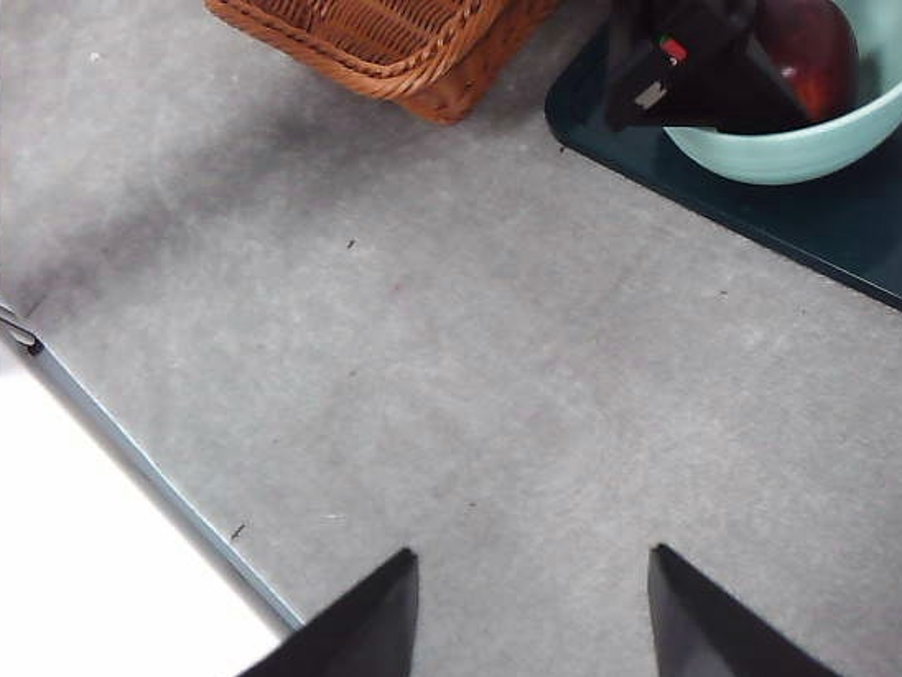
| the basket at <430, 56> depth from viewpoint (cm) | 34.4 |
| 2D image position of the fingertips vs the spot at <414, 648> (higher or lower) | higher |
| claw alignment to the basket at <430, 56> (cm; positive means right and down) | (-4.6, -9.2) |
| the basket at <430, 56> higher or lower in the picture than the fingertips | higher |
